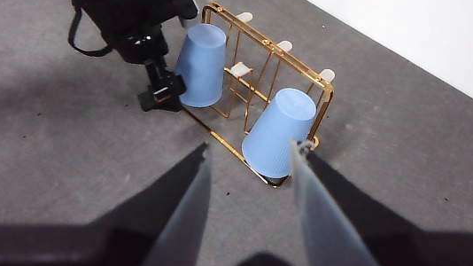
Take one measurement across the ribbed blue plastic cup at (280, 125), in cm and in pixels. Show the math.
Physical size ≈ 12.5 cm
Edges: (259, 172), (297, 90)
Apparent size = √((297 - 259)² + (172 - 90)²) = 90 px
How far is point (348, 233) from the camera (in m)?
0.084
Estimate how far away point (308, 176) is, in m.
0.111
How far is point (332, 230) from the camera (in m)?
0.093
